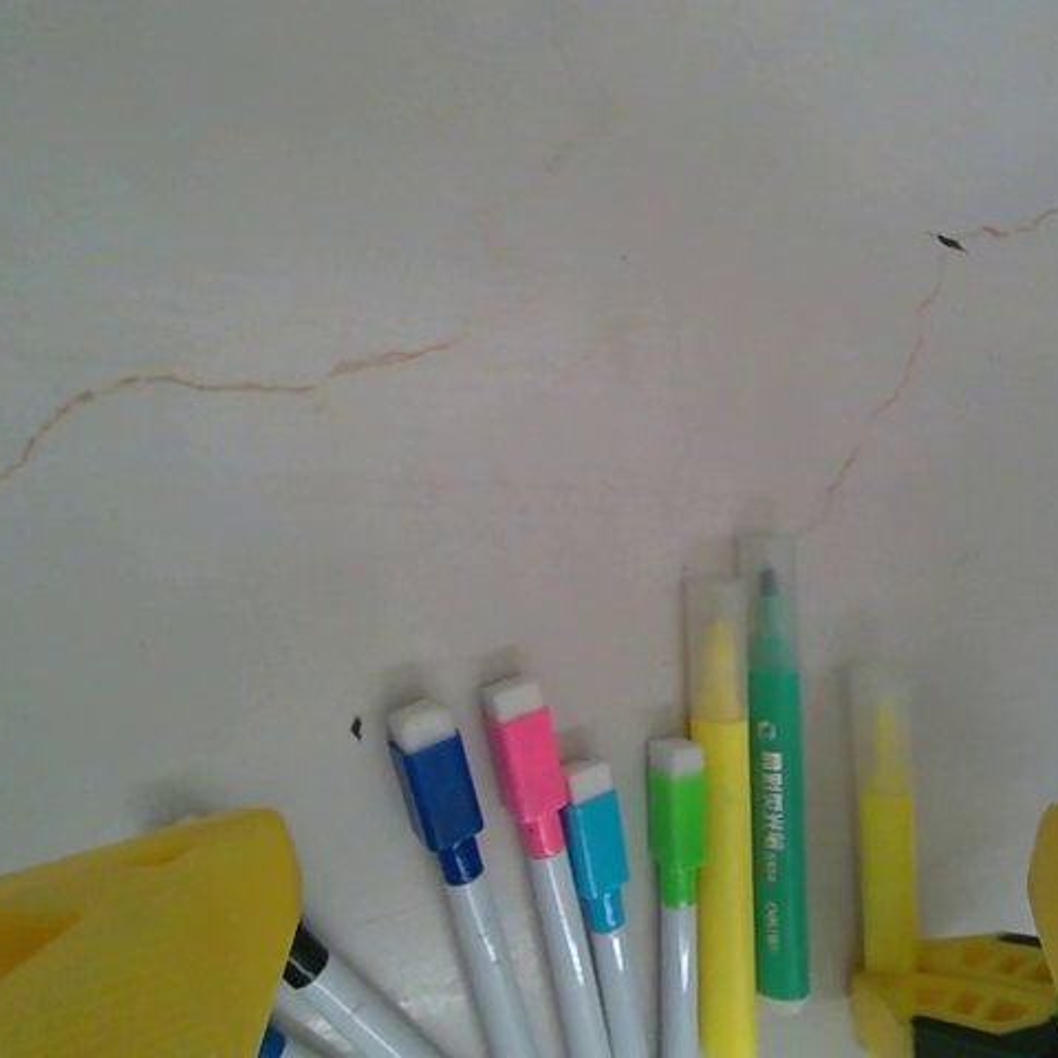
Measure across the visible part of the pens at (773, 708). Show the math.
Physical size ≈ 12.8 cm
Endpoints: (766, 535), (786, 1004)
Size in pixels = sqrt((786 - 766)^2 + (1004 - 535)^2) = 469 px
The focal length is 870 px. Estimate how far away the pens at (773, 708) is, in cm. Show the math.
Distance = focal length * physical size / size in pixels = 870 * 12.8 / 469 = 23.7 cm
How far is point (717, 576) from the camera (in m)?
0.23
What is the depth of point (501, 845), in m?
0.20
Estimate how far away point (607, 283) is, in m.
0.21
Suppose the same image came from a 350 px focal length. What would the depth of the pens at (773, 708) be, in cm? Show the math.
Distance = focal length * physical size / size in pixels = 350 * 12.8 / 469 = 9.6 cm
